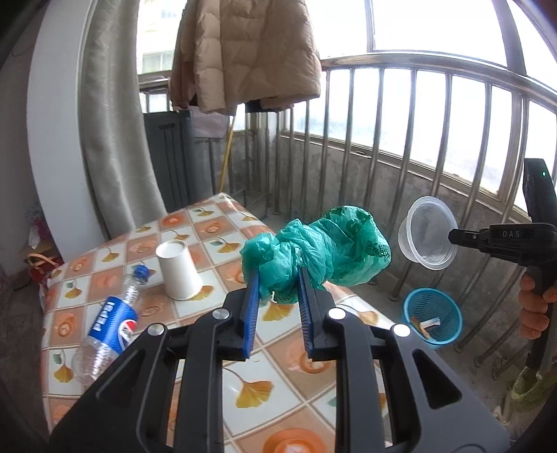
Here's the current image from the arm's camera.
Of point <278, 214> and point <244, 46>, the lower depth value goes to point <244, 46>.
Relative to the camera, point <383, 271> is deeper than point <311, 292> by 94cm.
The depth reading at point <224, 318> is 7cm.
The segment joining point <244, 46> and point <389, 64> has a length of 57cm.
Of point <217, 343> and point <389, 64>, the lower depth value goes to point <217, 343>.
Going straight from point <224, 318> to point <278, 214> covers 151cm.
